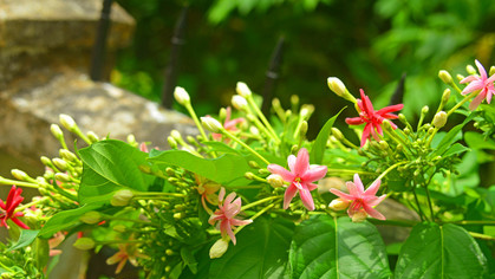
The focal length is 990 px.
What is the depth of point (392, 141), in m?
0.599
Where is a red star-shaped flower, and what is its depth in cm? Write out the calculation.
Pixel: (372, 118)
Edges: (346, 123), (402, 104)
Size in pixels = sqrt((402 - 346)^2 + (123 - 104)^2) = 59 px
Real size ≈ 3.6 cm
Depth = focal length * real size / size in pixels = 990 * 3.6 / 59 = 60.4 cm
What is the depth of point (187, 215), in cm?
60.5
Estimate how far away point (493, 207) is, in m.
0.692
